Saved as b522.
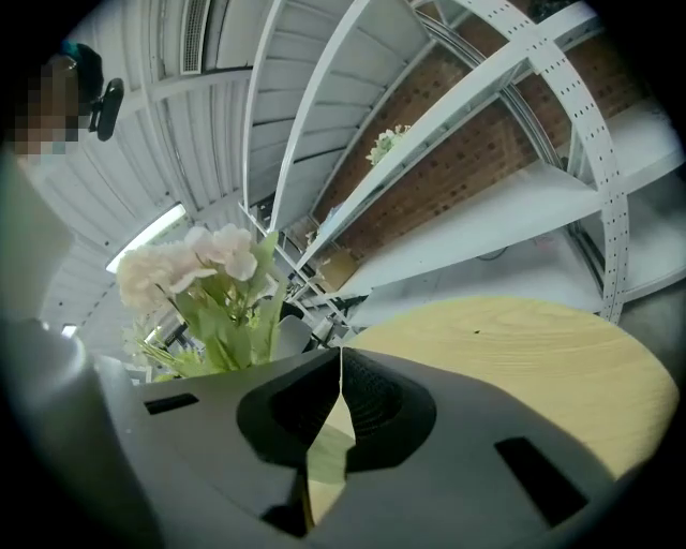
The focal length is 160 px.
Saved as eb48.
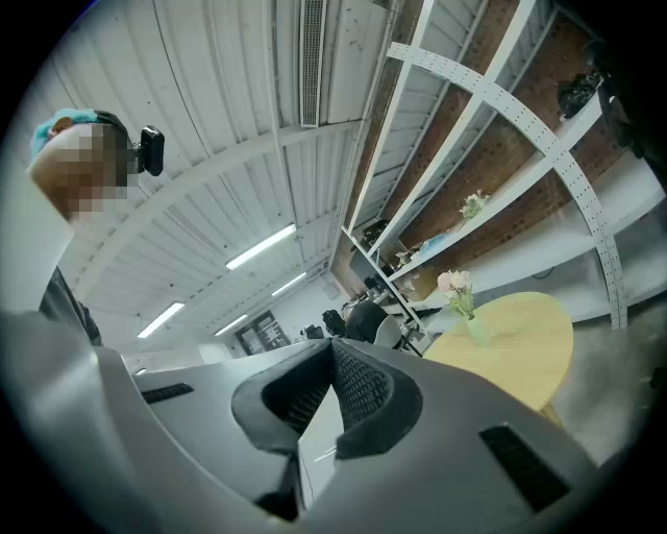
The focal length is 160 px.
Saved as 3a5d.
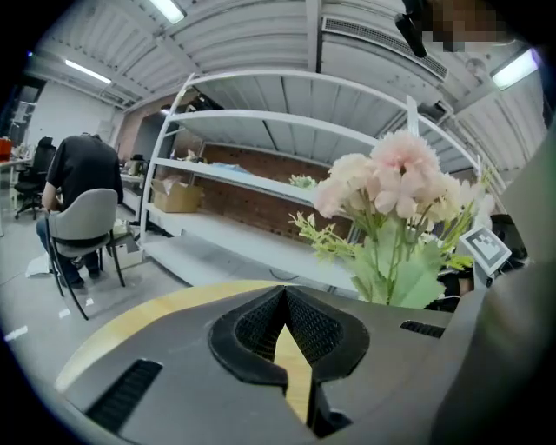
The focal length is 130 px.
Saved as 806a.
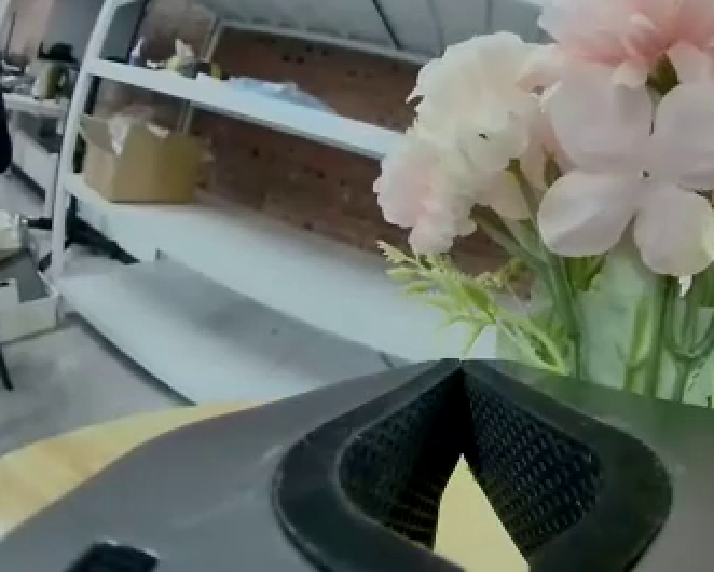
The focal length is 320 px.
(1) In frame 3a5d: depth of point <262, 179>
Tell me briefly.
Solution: By my estimate, point <262, 179> is 0.71 m from the camera.
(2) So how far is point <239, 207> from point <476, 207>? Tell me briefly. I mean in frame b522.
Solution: Point <239, 207> and point <476, 207> sit about 3.77 m from each other.
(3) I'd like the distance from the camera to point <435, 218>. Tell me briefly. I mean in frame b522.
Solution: The picture puts point <435, 218> at a depth of 1.07 m.
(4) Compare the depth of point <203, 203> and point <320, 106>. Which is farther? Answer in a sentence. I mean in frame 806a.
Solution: Depth comparison of point <203, 203> and point <320, 106>: the farther is point <203, 203>.
